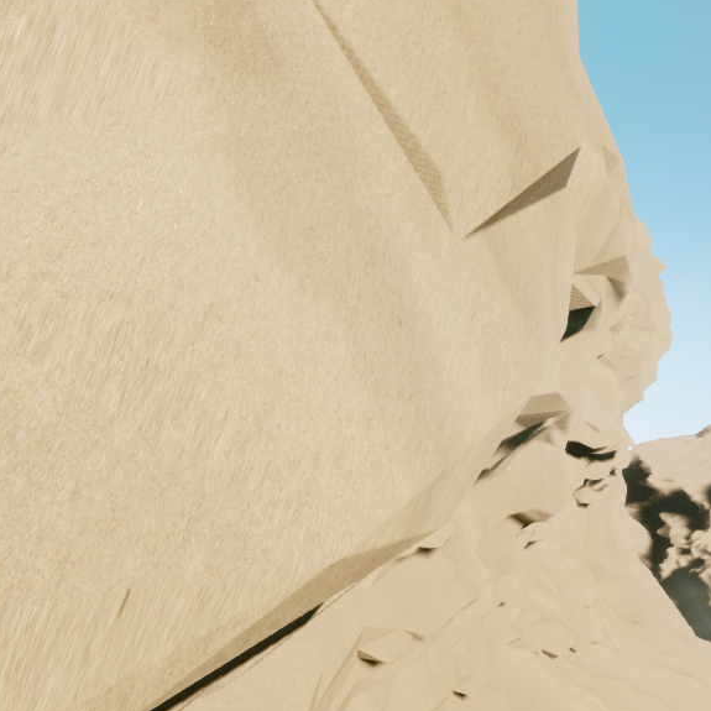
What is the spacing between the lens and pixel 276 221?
127 cm

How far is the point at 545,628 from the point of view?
12555mm

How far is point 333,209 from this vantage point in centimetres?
142

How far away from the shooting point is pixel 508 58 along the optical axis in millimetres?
2092

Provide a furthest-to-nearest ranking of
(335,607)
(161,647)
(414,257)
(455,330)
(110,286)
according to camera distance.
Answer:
(335,607) → (455,330) → (414,257) → (161,647) → (110,286)

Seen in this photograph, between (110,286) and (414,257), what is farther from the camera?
(414,257)

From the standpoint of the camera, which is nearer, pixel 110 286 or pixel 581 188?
pixel 110 286

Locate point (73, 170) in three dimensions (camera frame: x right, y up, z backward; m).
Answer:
(-0.75, 0.49, -1.01)

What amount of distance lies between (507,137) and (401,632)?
5.91 metres

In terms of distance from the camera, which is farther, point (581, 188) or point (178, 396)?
point (581, 188)

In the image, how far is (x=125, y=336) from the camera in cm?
101

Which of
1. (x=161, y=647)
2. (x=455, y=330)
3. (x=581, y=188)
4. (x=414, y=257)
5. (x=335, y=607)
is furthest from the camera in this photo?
(x=335, y=607)

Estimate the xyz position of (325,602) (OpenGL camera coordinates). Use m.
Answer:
(-0.31, -2.52, -4.14)

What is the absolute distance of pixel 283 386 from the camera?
1236 millimetres

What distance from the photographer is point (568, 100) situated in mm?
2483

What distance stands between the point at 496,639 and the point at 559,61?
13.1 m

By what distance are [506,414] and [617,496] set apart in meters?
21.5

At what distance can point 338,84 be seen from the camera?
1518 mm

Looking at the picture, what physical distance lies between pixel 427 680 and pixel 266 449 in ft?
32.8

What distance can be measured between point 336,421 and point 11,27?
141 centimetres

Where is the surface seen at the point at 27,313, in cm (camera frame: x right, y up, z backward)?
(-79, 10, -92)

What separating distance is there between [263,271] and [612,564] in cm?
2334

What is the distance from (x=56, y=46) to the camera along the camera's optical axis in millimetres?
1007
